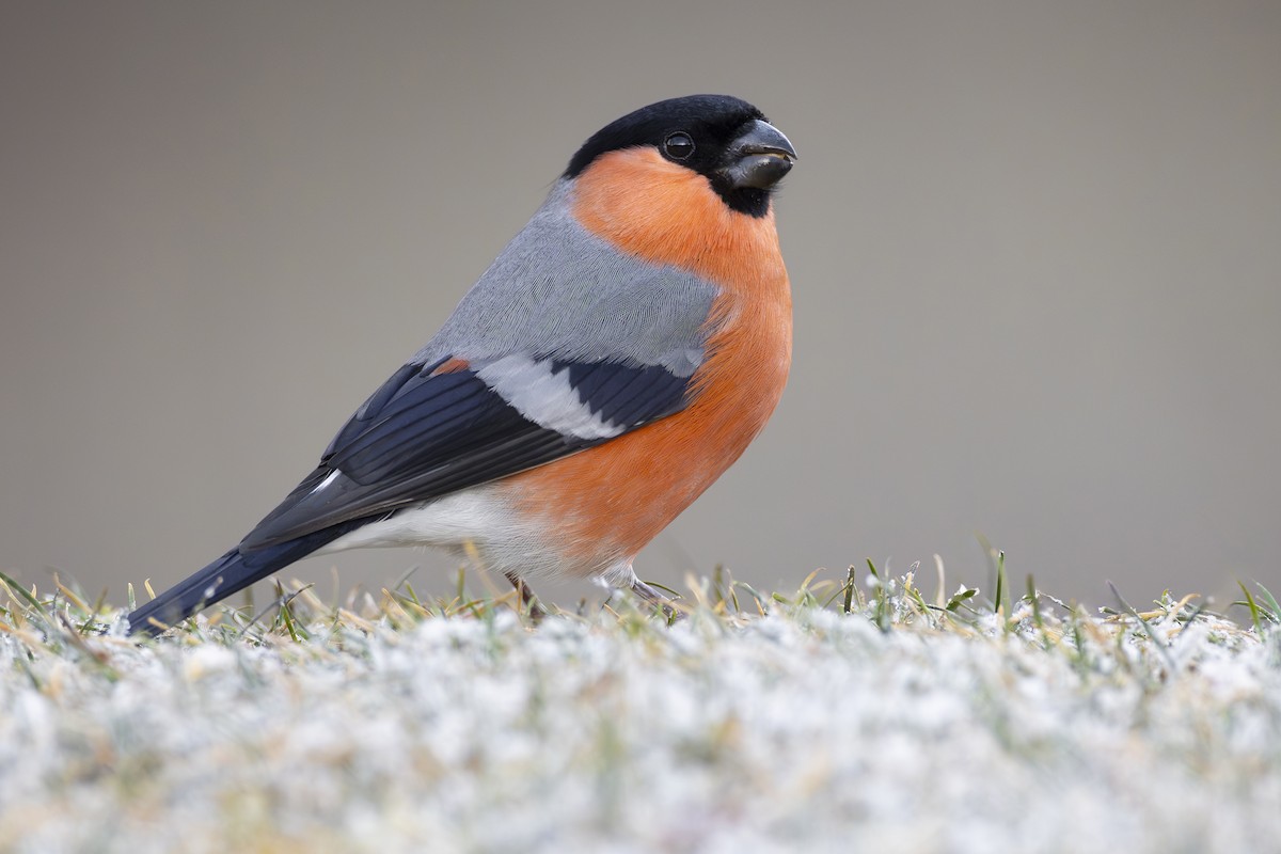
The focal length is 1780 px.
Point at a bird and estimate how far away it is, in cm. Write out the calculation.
Location: (566, 372)
Endpoints: (141, 633), (792, 161)
Span in pixels = √((792 - 141)² + (633 - 161)²) = 804 px
True span ≈ 14.8 cm
Depth = focal length · true span / span in pixels = 1780 · 14.8 / 804 = 32.8 cm
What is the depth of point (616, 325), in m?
0.334
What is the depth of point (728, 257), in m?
0.344
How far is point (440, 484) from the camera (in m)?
0.314
